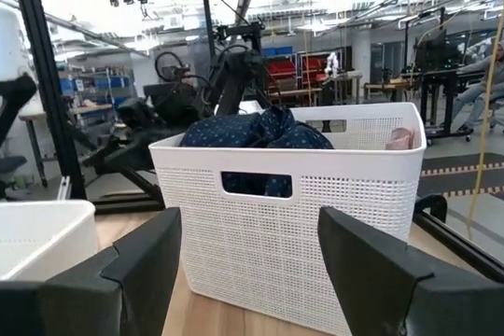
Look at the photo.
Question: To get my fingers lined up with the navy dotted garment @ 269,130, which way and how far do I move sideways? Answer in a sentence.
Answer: Lining my fingers up with the navy dotted garment @ 269,130 takes a sideways move of 6.2 centimeters right.

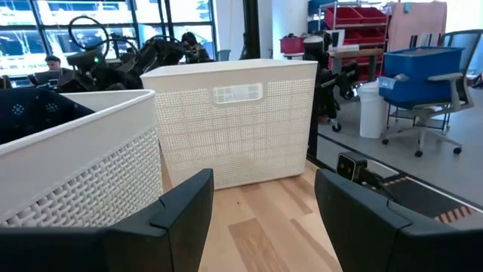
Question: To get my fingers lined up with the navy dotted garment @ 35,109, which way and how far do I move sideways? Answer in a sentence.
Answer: Lining my fingers up with the navy dotted garment @ 35,109 takes a sideways move of 16.9 centimeters left.

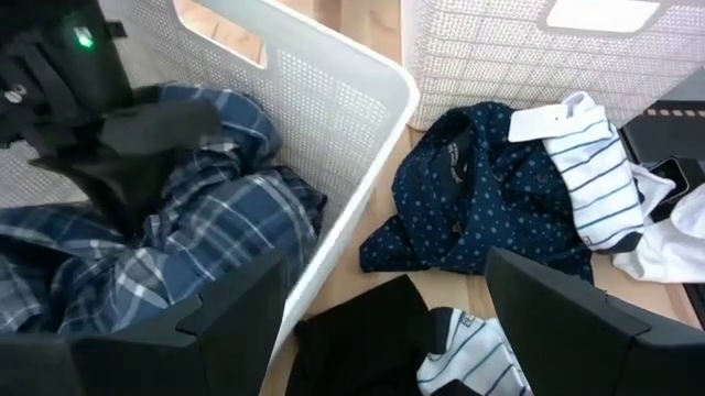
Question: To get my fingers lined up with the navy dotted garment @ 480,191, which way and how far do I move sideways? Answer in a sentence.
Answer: Lining my fingers up with the navy dotted garment @ 480,191 takes a sideways move of 11.3 centimeters right.

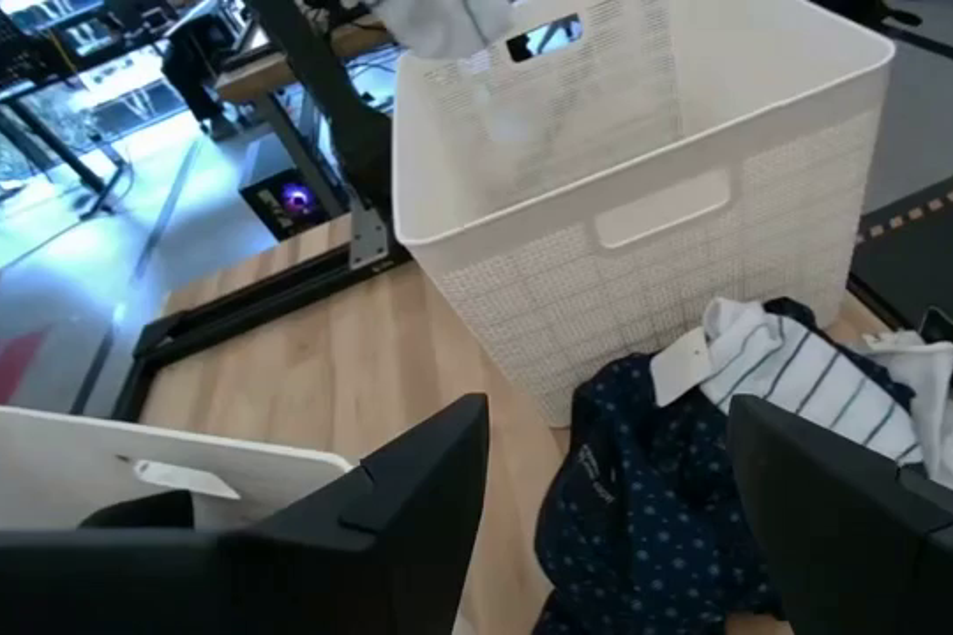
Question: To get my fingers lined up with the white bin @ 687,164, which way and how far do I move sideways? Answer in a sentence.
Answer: Lining my fingers up with the white bin @ 687,164 takes a sideways move of 6.1 centimeters right.

